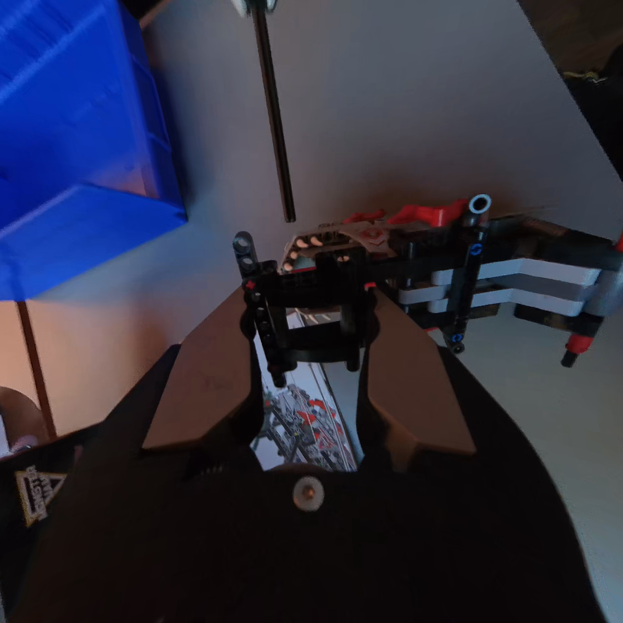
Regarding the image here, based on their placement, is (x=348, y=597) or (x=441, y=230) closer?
(x=348, y=597)

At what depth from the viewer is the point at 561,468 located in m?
0.173

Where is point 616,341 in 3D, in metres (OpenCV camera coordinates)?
(0.195, 0.019, 0.167)

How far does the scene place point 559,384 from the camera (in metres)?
0.175

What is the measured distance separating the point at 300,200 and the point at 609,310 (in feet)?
0.685

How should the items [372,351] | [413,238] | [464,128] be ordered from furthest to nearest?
1. [464,128]
2. [413,238]
3. [372,351]

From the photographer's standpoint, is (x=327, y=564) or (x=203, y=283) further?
(x=203, y=283)

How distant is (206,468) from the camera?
2.57 inches

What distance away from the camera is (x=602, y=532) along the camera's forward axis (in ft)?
0.545

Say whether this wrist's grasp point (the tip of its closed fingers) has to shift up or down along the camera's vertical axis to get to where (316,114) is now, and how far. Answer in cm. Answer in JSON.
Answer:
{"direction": "up", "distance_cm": 15.8}

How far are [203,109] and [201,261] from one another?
0.154 m

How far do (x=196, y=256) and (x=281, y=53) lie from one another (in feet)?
0.671

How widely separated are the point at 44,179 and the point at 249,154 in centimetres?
29.4

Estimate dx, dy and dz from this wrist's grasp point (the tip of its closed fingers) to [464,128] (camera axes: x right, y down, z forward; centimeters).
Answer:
(11.5, -12.2, 4.4)

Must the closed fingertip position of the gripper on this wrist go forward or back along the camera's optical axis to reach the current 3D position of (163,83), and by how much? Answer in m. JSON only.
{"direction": "forward", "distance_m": 0.128}

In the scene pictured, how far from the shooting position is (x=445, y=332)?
14.4 centimetres

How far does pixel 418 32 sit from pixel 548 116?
0.120m

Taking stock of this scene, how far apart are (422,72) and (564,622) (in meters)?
0.291

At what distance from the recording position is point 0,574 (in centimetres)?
12.2

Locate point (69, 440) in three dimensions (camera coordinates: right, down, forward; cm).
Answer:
(-15.3, 8.1, 16.5)

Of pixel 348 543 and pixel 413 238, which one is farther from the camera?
pixel 413 238

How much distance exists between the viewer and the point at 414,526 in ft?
0.150

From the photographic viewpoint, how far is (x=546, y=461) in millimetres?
176

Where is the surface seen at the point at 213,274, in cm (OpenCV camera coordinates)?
(-9.7, -3.6, 25.9)

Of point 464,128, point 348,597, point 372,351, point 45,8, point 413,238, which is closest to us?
point 348,597

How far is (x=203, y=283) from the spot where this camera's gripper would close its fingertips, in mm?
154

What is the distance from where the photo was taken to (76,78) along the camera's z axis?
11.01 inches
